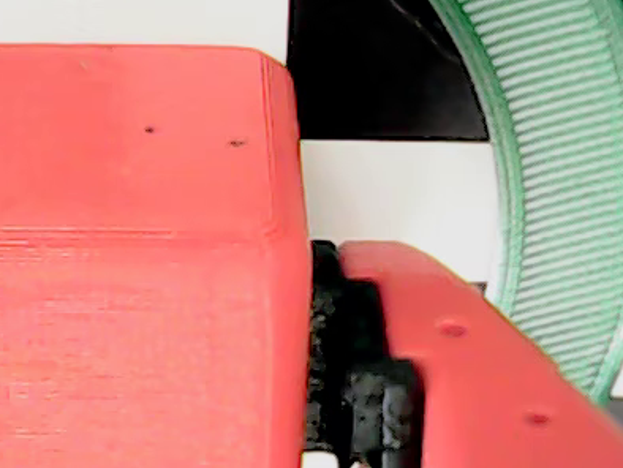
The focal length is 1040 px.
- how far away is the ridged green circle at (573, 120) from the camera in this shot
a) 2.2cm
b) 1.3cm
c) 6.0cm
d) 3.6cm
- c) 6.0cm
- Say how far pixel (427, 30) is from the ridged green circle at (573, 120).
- 1.0cm
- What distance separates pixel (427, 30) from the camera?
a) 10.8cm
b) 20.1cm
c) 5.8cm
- c) 5.8cm
